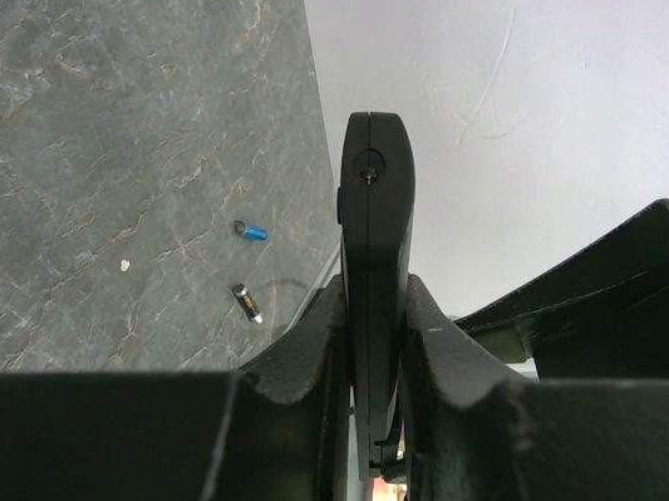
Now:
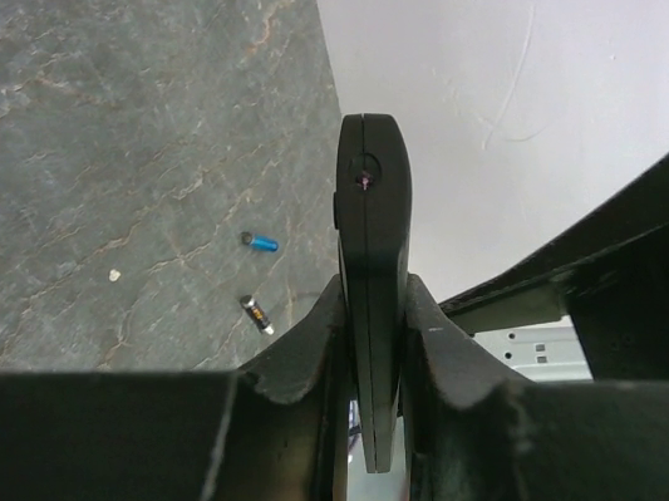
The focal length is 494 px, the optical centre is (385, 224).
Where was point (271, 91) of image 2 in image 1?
[261, 77]
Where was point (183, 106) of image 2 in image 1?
[185, 92]
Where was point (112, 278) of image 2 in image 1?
[123, 268]
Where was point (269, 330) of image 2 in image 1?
[258, 319]
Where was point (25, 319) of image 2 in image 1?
[47, 311]
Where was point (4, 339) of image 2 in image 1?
[29, 331]
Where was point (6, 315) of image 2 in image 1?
[31, 307]
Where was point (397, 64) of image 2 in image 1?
[378, 55]
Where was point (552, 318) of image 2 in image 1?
moved
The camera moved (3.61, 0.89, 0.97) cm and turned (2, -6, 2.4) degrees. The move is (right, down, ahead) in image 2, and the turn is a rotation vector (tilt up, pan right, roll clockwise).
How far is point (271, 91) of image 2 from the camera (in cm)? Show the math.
Same point in image 1: (261, 77)
Lens distortion: small
Without the rotation = (261, 77) rotated by (-2, 6, -2.4) degrees = (310, 103)
Disparity in x = 310 − 271 = 39 px
Pixels from centre = 310 − 385 = -75 px
Depth = (focal length × move right − pixels from centre × move ahead) / disparity = (494 × 3.61 − (-75) × 0.97) / 39 = (1783.34 − (-72.75)) / 39 = 1856.09 / 39 = 47.6 cm
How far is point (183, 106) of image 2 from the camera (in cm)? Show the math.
Same point in image 1: (185, 92)
Lens distortion: small
Without the rotation = (185, 92) rotated by (-2, 6, -2.4) degrees = (240, 122)
Disparity in x = 240 − 183 = 57 px
Pixels from centre = 240 − 385 = -145 px
Depth = (focal length × move right − pixels from centre × move ahead) / disparity = (494 × 3.61 − (-145) × 0.97) / 57 = (1783.34 − (-140.65)) / 57 = 1923.99 / 57 = 33.8 cm
